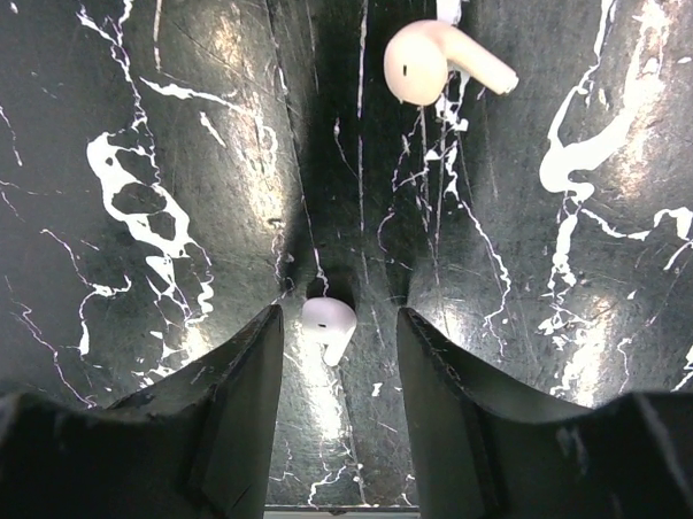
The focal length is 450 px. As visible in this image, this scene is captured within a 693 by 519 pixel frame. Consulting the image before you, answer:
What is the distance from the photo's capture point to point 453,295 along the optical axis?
15.0 cm

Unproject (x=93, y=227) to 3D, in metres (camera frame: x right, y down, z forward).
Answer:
(-0.083, -0.010, 0.146)

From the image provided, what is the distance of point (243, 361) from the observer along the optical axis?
9.8 cm

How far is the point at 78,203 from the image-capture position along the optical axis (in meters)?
0.141

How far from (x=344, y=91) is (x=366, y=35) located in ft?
0.047

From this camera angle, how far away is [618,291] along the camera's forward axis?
14.4 centimetres

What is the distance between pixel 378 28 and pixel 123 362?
0.517ft

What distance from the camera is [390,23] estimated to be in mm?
107

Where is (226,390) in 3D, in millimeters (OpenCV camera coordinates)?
(-22, 24, 83)

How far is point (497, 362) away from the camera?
0.166m

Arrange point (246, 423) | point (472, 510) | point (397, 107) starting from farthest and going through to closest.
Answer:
point (397, 107) > point (246, 423) > point (472, 510)

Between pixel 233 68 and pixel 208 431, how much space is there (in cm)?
8.9

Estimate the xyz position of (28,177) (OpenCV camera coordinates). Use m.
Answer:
(-0.099, -0.026, 0.137)

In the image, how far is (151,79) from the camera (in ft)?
0.387

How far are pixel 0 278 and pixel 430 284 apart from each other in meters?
0.155

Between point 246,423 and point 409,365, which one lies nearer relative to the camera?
point 246,423

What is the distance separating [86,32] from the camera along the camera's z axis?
0.369ft

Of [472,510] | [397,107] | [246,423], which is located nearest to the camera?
[472,510]

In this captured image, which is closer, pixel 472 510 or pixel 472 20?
pixel 472 510

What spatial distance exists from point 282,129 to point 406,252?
0.053m

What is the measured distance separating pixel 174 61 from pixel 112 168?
4.0 cm

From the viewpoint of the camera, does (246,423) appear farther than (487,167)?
No

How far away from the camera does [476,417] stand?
0.208 ft
